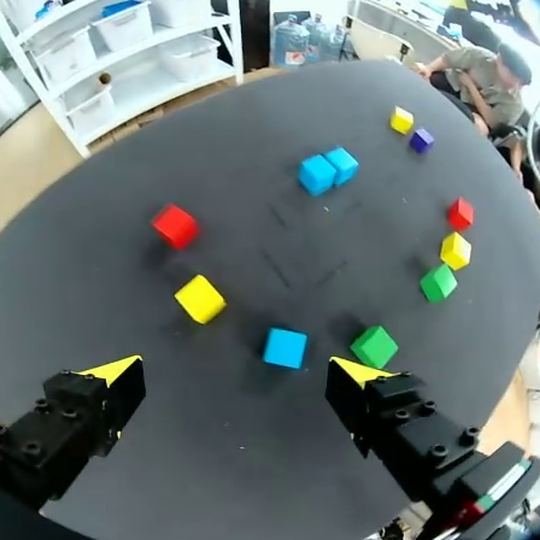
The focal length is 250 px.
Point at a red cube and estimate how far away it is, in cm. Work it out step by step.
Position in the image: (172, 223)
Endpoints: (162, 212), (191, 241)
Apparent size = sqrt((191 - 162)^2 + (241 - 212)^2) = 41 px
Real size: about 4.3 cm
Distance = focal length * real size / apparent size = 250 * 4.3 / 41 = 26.2 cm
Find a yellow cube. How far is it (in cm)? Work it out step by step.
Position in the image: (200, 299)
Endpoints: (186, 312), (214, 288)
Apparent size = sqrt((214 - 186)^2 + (312 - 288)^2) = 37 px
Real size: about 3.2 cm
Distance = focal length * real size / apparent size = 250 * 3.2 / 37 = 21.6 cm
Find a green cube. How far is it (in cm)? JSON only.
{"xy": [438, 283], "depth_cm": 20.8}
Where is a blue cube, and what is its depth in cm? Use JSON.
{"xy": [286, 346], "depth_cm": 20.4}
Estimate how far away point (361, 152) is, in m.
0.303
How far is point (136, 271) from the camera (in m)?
0.265
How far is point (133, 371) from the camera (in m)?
0.096
